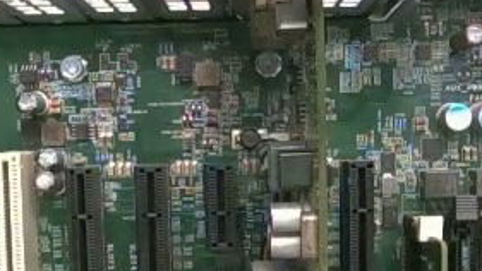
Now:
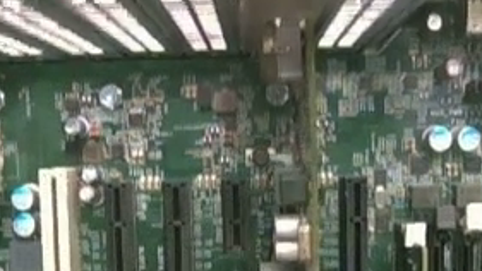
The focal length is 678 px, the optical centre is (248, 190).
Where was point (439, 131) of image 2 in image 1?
[457, 108]
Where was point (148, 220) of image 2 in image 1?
[118, 212]
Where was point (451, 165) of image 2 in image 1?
[470, 148]
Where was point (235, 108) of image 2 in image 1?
[220, 82]
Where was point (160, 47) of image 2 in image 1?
[131, 6]
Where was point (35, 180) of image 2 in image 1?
out of view
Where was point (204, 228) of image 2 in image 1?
[184, 222]
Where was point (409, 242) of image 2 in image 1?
[423, 236]
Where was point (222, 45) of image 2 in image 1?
[204, 5]
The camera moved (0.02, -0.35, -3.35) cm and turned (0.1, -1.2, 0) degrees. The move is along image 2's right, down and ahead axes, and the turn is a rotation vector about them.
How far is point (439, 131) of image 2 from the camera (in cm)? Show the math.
Match in image 1: (457, 108)
Lens distortion: small
Corrected for the turn = (457, 108) rotated by (-0.1, 1.2, 0) degrees = (473, 109)
Disparity in x = 473 - 439 = 34 px
Pixels from centre = 473 - 248 = 225 px
Depth = (focal length * move right - pixels from centre * move ahead) / disparity = (678 * 0.02 - 225 * (-3.35)) / 34 = (13.56 - (-753.75)) / 34 = 767.31 / 34 = 22.6 cm
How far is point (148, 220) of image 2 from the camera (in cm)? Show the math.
Match in image 1: (118, 212)
Lens distortion: small
Corrected for the turn = (118, 212) rotated by (-0.1, 1.2, 0) degrees = (133, 213)
Disparity in x = 133 - 148 = -15 px
Pixels from centre = 133 - 248 = -115 px
Depth = (focal length * move right - pixels from centre * move ahead) / disparity = (678 * 0.02 - (-115) * (-3.35)) / (-15) = (13.56 - 385.25) / (-15) = -371.69 / (-15) = 24.8 cm
